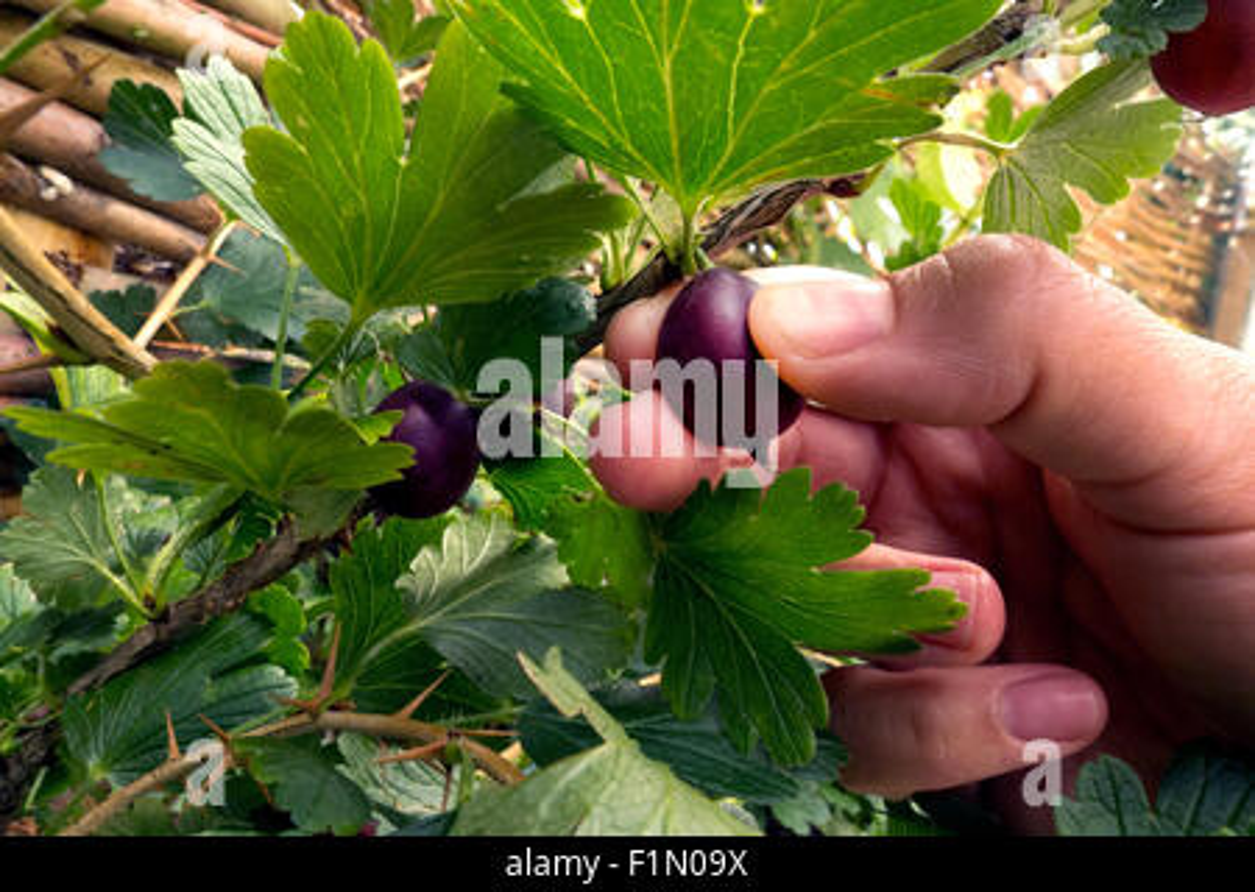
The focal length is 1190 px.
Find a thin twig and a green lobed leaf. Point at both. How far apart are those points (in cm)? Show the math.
Thin twig: pixel (718, 243), depth ≈ 16.6 cm
Green lobed leaf: pixel (419, 188), depth ≈ 14.4 cm
Gap in the image plane ≈ 3.8 cm
Depth gap = 16.6 - 14.4 = 2.2 cm
Distance = √(gap in the image plane² + depth gap²) = √(3.8² + 2.2²) = 4.4 cm
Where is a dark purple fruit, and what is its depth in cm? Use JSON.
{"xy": [720, 344], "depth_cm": 14.5}
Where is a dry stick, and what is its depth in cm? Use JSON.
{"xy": [299, 726], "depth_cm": 16.0}
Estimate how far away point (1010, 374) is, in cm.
16.5
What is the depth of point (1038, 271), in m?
0.159
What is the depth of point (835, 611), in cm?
15.6
